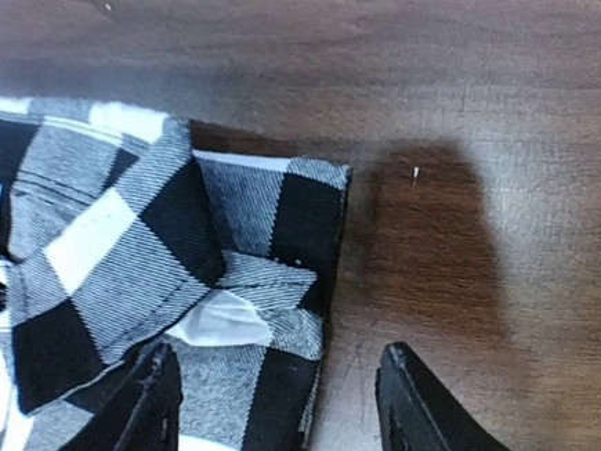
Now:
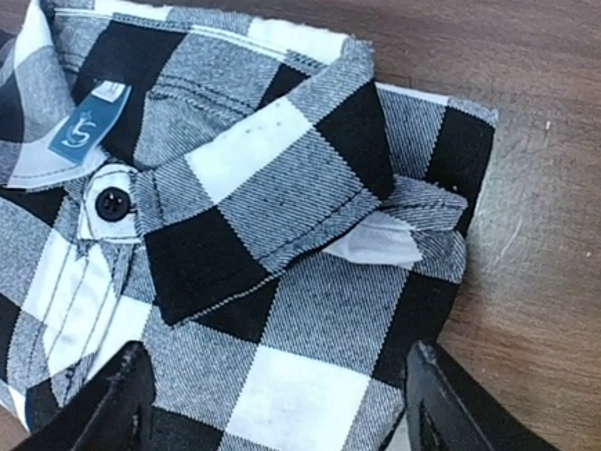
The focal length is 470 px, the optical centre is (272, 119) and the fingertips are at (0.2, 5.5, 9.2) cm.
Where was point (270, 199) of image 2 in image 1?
[110, 290]
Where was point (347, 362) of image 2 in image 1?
[217, 438]
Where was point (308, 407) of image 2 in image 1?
out of view
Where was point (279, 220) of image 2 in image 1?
[120, 310]
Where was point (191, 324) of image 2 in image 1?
[69, 406]
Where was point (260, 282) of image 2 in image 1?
[100, 373]
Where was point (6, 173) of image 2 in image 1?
out of view
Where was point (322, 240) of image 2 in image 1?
[153, 330]
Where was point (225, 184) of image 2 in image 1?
[75, 276]
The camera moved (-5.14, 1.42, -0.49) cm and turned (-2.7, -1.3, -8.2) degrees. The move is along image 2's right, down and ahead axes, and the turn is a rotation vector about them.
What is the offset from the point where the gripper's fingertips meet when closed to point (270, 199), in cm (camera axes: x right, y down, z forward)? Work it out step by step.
Match in image 1: (110, 290)
Lens distortion: too large to triangulate
Depth ≈ 13.8 cm
Right of the camera = (x - centre x) × depth / focal length = (270 - 272) × 13.8 / 470 = -0.1 cm
Down from the camera = (y - centre y) × depth / focal length = (199 - 119) × 13.8 / 470 = 2.3 cm
From the fingertips = (right, down, depth) - fingertips = (-0.1, 2.3, 13.8) - (0.2, 5.5, 9.2) = (-0.3, -3.2, 4.6) cm
If I closed now, would that point be between the fingertips? no
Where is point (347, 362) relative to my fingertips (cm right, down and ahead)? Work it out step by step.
Match in image 1: (217, 438)
Lens distortion: too large to triangulate
Depth ≈ 12.9 cm
Right of the camera ≈ 2.3 cm
Down from the camera ≈ 7.4 cm
From the fingertips = (right, down, depth) - fingertips = (2.3, 7.4, 12.9) - (0.2, 5.5, 9.2) = (2.1, 1.9, 3.7) cm
If I closed now, would that point be between the fingertips? no
